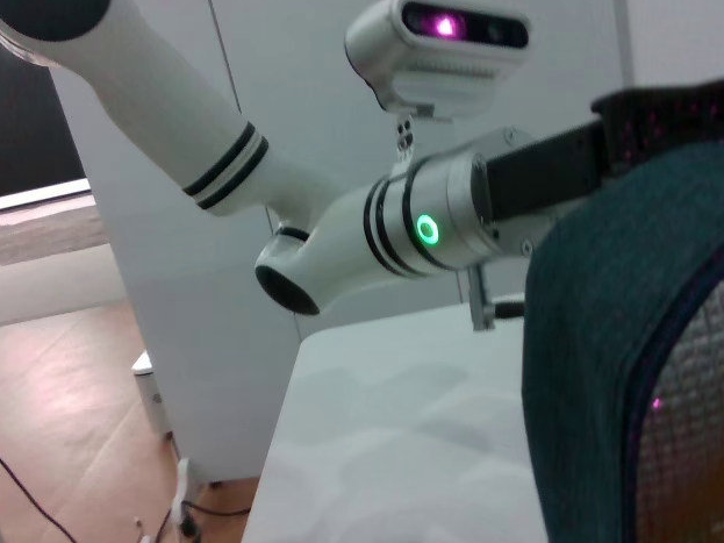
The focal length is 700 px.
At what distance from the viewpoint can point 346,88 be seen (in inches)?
53.47

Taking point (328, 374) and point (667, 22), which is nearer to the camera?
point (328, 374)

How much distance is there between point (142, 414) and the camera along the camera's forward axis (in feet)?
8.14

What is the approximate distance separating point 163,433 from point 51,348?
1.41 metres

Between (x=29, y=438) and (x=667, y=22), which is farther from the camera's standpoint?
(x=29, y=438)

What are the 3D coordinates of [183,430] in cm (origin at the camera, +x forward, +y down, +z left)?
(177.5, 40.0, 44.8)

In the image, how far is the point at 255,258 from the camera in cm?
156.6

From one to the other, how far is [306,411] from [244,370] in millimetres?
1144

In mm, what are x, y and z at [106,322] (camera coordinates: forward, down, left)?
(3580, 258, 1287)

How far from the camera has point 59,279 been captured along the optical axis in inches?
174.16

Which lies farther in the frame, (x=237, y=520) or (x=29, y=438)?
(x=29, y=438)

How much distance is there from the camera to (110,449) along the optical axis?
7.459ft

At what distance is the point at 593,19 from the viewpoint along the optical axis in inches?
49.94

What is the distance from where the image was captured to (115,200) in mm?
1576

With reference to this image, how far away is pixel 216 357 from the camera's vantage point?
1.68 m

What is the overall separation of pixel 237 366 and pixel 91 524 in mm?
651

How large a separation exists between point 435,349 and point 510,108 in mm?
822
